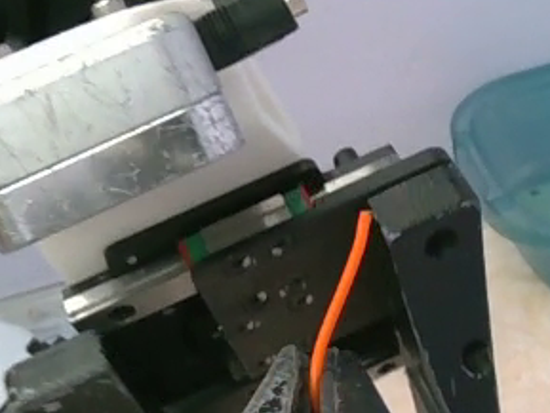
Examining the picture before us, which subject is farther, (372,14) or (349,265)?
(372,14)

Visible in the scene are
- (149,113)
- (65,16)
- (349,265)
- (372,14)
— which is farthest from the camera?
(372,14)

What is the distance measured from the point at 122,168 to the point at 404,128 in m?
0.61

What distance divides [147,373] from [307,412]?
0.09m

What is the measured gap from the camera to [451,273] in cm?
17.3

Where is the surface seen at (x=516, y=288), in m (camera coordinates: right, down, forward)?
(0.181, 0.061, 0.601)

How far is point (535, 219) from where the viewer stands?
527 mm

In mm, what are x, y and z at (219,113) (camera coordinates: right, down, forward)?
(-8, -14, 130)

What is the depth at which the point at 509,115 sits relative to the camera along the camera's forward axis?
2.258 feet

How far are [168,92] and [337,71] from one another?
57.3cm

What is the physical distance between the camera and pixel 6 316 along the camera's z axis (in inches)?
29.30

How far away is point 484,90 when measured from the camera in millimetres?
689

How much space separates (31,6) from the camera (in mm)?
233

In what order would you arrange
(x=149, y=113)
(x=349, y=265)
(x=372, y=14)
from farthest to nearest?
(x=372, y=14) → (x=349, y=265) → (x=149, y=113)

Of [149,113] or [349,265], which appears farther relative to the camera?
[349,265]

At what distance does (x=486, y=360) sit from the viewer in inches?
7.30

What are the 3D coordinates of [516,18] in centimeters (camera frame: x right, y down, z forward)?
(20.2, -15.6, 67.8)

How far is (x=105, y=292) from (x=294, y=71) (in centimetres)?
52.2

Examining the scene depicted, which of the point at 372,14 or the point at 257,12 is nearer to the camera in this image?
the point at 257,12

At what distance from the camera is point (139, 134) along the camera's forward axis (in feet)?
0.41

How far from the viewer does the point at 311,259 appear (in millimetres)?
179

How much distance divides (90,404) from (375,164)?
0.08 m

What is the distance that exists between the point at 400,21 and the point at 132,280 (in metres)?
0.54
